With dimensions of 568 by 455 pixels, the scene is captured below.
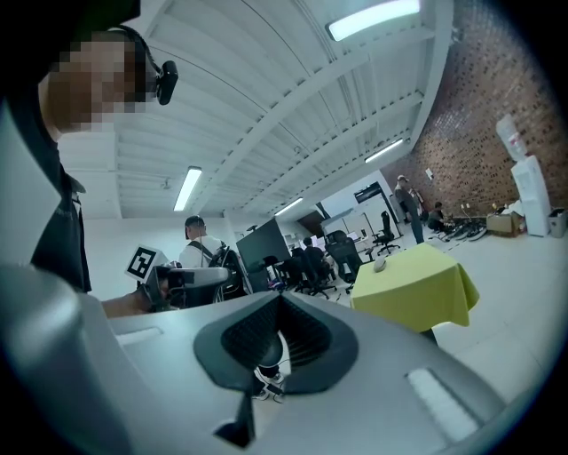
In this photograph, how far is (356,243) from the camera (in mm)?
2824

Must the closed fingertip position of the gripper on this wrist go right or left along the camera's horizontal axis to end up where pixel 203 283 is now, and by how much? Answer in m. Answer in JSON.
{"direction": "left", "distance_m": 0.119}

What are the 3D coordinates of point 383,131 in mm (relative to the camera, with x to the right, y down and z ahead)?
(2542, -2390, 2504)

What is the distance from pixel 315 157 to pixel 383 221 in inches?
99.02

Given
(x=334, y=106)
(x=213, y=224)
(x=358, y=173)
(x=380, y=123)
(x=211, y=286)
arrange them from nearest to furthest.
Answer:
(x=211, y=286)
(x=334, y=106)
(x=380, y=123)
(x=213, y=224)
(x=358, y=173)

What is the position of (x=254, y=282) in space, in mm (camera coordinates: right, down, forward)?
(-504, 973, 2139)

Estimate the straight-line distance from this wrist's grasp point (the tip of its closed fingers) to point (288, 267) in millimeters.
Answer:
3112

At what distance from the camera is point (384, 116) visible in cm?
186.5

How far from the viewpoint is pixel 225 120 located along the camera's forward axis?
1.401m

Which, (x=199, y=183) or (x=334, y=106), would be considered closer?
(x=334, y=106)

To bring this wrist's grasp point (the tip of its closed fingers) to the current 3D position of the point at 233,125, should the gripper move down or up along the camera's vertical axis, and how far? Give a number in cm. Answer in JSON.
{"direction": "up", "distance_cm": 142.0}

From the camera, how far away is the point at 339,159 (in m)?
3.357

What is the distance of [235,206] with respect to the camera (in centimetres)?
391.9

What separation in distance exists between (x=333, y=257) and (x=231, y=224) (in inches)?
113.01

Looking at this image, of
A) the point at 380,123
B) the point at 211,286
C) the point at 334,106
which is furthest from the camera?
the point at 380,123

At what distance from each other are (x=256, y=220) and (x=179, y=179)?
8.930ft

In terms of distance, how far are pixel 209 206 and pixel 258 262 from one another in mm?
2271

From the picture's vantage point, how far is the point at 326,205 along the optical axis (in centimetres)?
566.5

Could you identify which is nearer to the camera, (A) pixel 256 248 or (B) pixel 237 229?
(A) pixel 256 248

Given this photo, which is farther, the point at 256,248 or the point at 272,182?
the point at 272,182

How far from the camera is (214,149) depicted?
1.775 meters

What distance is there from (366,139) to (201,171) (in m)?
3.695

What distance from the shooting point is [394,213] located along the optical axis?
21.189ft

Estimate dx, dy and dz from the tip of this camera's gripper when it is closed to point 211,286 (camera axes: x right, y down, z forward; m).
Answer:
(-0.108, 0.045, 0.081)

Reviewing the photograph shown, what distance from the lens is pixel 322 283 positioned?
276.7 centimetres

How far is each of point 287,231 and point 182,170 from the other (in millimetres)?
3997

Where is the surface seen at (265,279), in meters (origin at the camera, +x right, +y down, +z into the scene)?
(-0.285, 0.859, 2.005)
